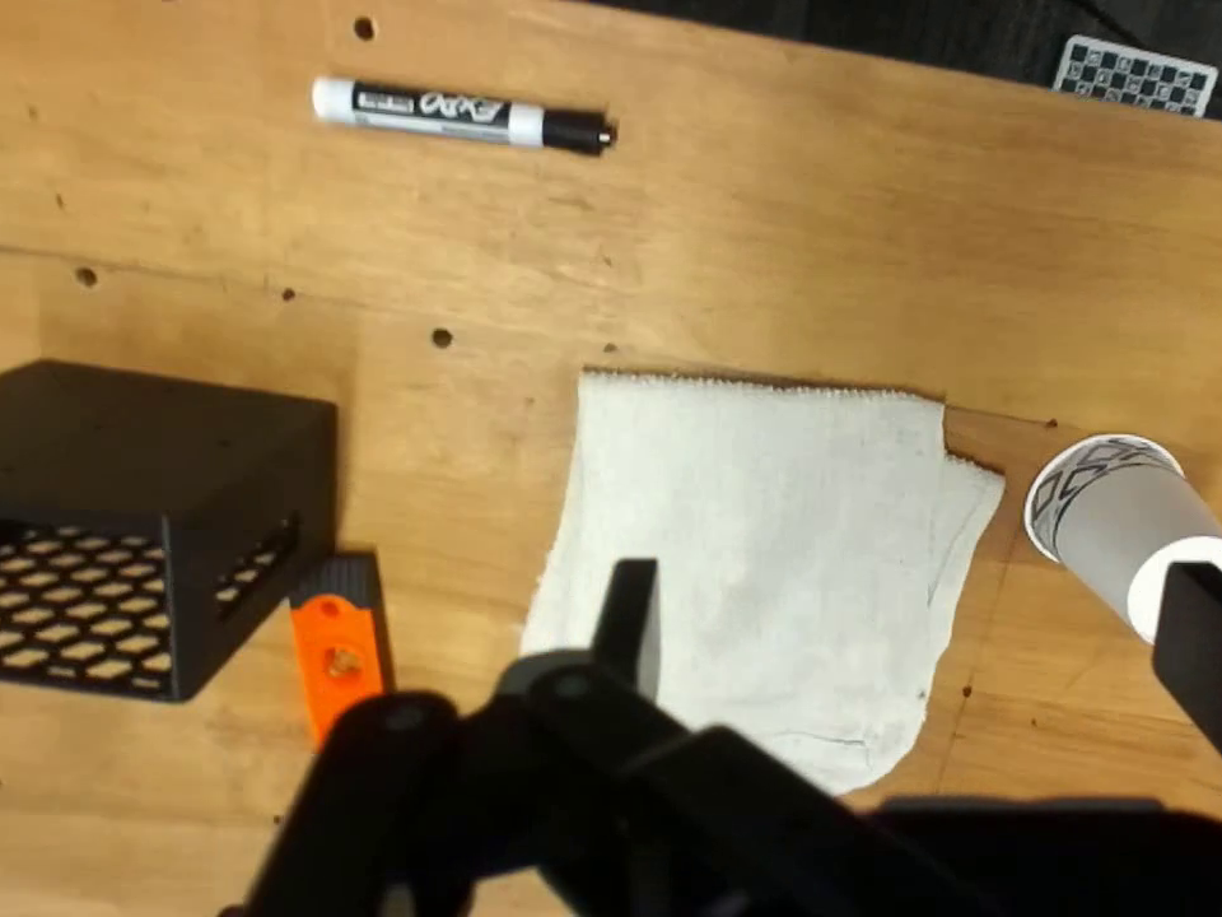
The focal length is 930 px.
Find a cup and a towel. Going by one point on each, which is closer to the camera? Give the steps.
Cup: at (1119, 536), depth ≈ 38.8 cm
Towel: at (765, 559), depth ≈ 47.1 cm
Compare the depths: 38.8 < 47.1
Closer: cup
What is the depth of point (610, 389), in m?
0.434
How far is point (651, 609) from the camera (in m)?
0.136
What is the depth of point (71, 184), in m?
0.406
